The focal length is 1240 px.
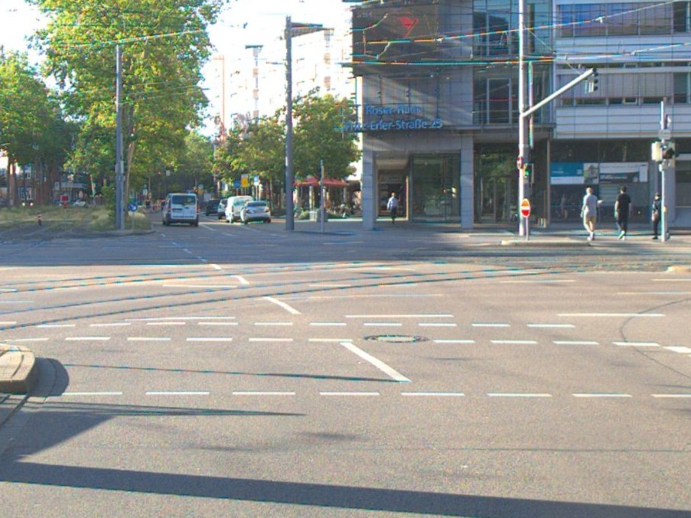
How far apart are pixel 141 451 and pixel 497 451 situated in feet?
7.30

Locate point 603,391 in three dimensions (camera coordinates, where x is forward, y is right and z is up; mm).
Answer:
(10561, 2133, -1045)

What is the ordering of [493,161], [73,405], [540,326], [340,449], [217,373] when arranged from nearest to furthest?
[340,449] < [73,405] < [217,373] < [540,326] < [493,161]

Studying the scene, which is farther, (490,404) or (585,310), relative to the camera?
(585,310)

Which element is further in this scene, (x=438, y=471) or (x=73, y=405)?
(x=73, y=405)

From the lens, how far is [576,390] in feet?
34.8

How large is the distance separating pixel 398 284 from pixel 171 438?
1544cm

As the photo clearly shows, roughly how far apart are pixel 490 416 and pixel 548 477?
6.38ft

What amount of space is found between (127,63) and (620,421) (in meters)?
68.1

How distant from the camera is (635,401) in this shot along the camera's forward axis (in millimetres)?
10037

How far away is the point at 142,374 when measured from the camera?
11.1 m

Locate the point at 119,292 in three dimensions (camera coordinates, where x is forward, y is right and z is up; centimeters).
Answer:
(2125, -392, -56)

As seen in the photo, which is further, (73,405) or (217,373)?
(217,373)

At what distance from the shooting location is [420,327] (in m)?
15.7

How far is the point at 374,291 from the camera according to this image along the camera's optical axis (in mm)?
21427

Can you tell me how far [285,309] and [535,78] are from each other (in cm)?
4694

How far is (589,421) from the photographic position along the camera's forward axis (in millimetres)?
9061

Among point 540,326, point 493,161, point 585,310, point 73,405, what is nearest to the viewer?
point 73,405

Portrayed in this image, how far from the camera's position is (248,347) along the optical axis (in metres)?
13.2

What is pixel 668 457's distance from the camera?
783cm

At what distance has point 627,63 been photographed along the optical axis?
2405 inches

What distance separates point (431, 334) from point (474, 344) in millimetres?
1013

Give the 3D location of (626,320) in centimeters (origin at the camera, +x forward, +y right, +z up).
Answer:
(1672, 369, -77)
